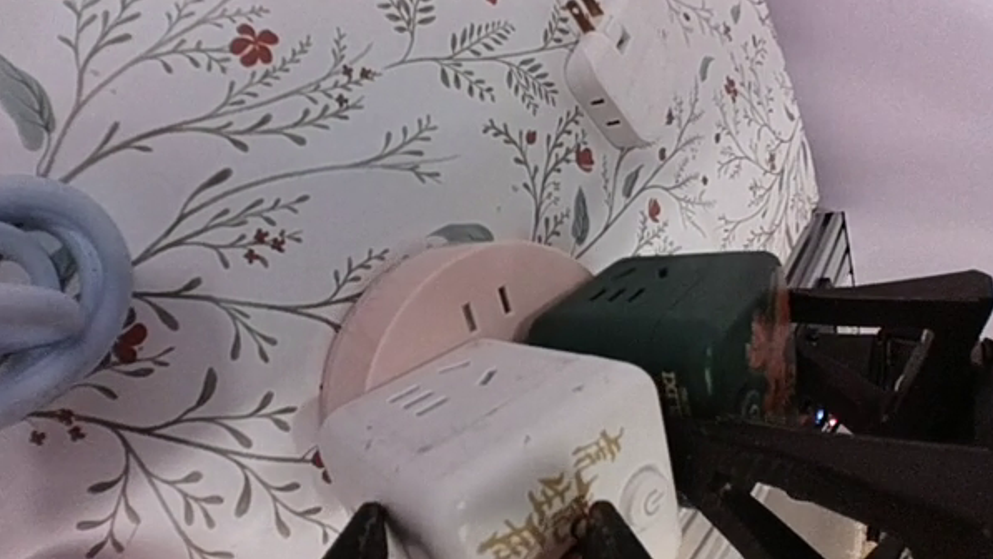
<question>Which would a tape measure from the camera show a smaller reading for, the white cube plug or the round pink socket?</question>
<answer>the white cube plug</answer>
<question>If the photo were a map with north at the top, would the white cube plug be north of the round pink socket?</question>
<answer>no</answer>
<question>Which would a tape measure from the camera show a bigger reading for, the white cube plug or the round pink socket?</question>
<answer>the round pink socket</answer>
